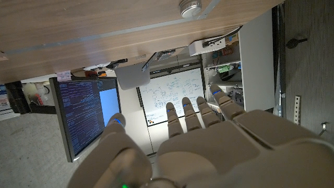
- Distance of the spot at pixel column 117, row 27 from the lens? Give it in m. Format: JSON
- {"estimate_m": 0.22}
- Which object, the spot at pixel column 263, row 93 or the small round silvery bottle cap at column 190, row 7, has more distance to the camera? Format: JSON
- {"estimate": "spot at pixel column 263, row 93"}
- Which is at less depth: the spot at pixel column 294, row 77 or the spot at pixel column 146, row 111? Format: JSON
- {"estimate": "spot at pixel column 294, row 77"}
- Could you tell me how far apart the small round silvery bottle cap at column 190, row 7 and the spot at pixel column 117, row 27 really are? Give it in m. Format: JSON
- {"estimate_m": 0.14}
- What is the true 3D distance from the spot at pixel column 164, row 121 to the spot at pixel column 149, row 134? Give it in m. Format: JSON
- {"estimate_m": 0.51}
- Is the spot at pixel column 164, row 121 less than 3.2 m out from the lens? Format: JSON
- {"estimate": true}
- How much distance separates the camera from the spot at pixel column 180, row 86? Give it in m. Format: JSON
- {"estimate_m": 2.10}
